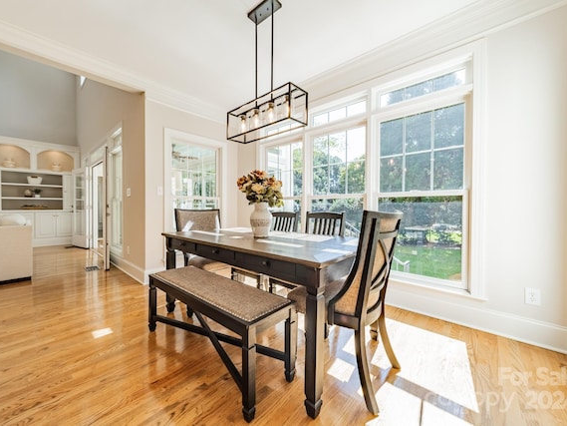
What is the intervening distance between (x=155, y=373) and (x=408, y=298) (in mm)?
2252

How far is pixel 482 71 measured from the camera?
2.02 m

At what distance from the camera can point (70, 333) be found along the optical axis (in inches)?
76.1

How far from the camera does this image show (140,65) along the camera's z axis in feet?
9.47

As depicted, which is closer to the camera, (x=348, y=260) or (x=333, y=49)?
(x=348, y=260)

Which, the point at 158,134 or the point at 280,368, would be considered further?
the point at 158,134

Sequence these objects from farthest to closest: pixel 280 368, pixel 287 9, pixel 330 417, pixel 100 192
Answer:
pixel 100 192, pixel 287 9, pixel 280 368, pixel 330 417

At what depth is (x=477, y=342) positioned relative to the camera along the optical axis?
185 cm

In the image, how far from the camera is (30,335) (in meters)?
1.89

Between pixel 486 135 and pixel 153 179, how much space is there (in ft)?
12.2

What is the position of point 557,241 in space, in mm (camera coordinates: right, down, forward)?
(1982, 209, 1754)

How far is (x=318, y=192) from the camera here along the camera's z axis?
3328 mm

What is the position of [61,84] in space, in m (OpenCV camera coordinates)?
(-6.02, -3.48, 6.47)

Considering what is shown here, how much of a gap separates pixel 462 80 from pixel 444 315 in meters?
2.16

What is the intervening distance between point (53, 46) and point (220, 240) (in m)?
2.79

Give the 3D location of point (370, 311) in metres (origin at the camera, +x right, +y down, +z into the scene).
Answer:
(0.49, 0.56, 1.36)

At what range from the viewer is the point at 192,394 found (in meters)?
1.31

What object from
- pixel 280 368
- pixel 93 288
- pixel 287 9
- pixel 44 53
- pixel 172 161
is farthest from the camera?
pixel 172 161

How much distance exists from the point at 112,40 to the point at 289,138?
7.45ft

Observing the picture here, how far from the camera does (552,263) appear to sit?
5.81ft

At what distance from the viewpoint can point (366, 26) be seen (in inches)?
87.8

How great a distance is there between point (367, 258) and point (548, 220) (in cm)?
165

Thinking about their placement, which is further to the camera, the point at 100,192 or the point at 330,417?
the point at 100,192
